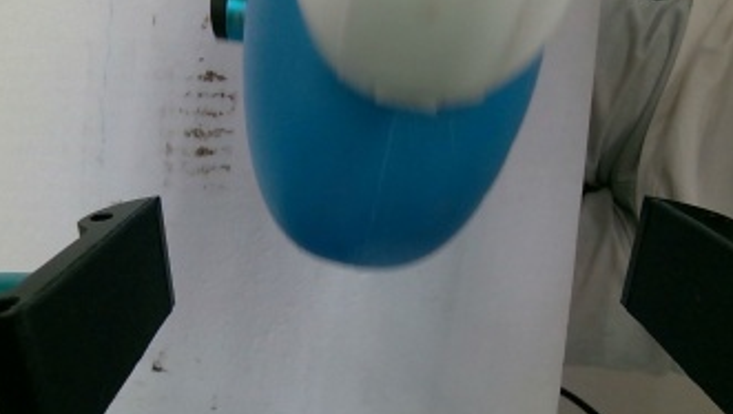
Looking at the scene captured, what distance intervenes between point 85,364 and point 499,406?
11.67 inches

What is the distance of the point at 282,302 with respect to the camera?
297mm

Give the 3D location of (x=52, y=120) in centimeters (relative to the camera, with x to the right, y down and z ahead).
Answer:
(-18.7, -5.1, 27.8)

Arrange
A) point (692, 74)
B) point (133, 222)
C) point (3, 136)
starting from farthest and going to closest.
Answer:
point (692, 74), point (3, 136), point (133, 222)

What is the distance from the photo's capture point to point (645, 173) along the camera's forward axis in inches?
17.47

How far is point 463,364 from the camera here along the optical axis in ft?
1.020

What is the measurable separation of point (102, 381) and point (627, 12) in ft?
1.649

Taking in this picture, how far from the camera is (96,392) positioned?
0.071m

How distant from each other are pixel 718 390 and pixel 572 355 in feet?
1.348

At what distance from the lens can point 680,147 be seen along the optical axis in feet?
1.374

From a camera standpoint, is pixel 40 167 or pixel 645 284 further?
pixel 40 167

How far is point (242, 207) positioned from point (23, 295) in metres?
0.233

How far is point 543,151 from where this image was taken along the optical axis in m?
0.310

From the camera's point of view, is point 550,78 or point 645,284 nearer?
point 645,284

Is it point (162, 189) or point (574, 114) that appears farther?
point (574, 114)

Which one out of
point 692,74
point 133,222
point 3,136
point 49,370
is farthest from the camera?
point 692,74

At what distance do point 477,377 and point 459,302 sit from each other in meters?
0.051

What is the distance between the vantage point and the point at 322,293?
0.299 m

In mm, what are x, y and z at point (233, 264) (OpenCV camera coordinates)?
(-82, 35, 293)

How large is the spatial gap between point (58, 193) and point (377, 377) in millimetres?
224

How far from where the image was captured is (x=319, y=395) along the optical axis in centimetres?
30.2

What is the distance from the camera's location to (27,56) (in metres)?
0.275

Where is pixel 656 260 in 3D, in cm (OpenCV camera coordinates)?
(5.5, 1.0, 9.2)
